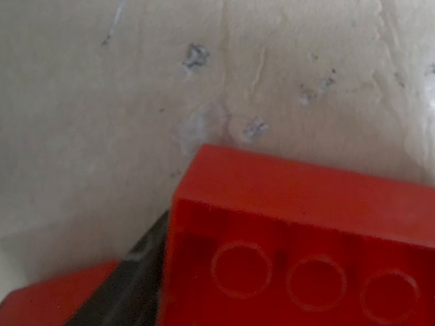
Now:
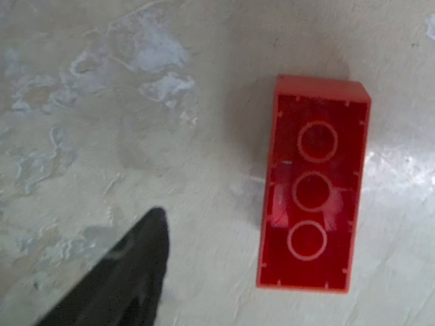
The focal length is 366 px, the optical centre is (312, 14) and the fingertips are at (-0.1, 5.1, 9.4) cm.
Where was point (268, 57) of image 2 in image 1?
[5, 265]
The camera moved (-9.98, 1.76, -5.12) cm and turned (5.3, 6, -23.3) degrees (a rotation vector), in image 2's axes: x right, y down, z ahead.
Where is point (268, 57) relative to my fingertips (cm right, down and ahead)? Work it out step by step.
Match in image 1: (5, 265)
Lens distortion: small
Corrected for the turn = (5, 265) rotated by (-5.3, -6, 23.3) degrees = (-188, 170)
Disparity in x = -188 - 268 = -456 px
Pixels from centre = -188 - 312 = -500 px
Depth = (focal length · move right - pixels from centre · move ahead) / disparity = (366 · (-9.98) - (-500) · (-5.12)) / (-456) = (-3652.68 - 2560) / (-456) = -6212.68 / (-456) = 13.6 cm
Right of the camera = (x - centre x) · depth / focal length = (268 - 312) · 13.6 / 366 = -1.6 cm
Down from the camera = (y - centre y) · depth / focal length = (57 - 14) · 13.6 / 366 = 1.6 cm
From the fingertips = (right, down, depth) - fingertips = (-1.6, 1.6, 13.6) - (-0.1, 5.1, 9.4) = (-1.5, -3.5, 4.2) cm
Between the fingers? no
